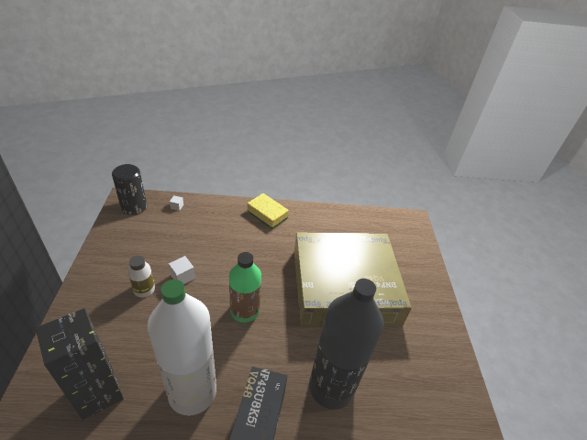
Between the sponge at (267, 211) and the block at (182, 269), the one that comes first in depth is the block.
Between the bottle at (183, 349) and pixel (260, 198), the one that comes first in depth is the bottle at (183, 349).
Between pixel (96, 202) and pixel (393, 262), the one that comes first in depth is pixel (393, 262).
Between pixel (113, 198) and pixel (31, 376), the one that comes first in depth is pixel (31, 376).
Between pixel (203, 344) and pixel (310, 386), the one that comes first in depth is pixel (203, 344).
A straight line from the block at (182, 269) to the bottle at (183, 349) would be 354 mm long.
The Euclidean distance from pixel (203, 344) to the sponge at (267, 211) measures 531 mm.
Going straight from pixel (310, 386) to pixel (393, 262) covers 338 mm.
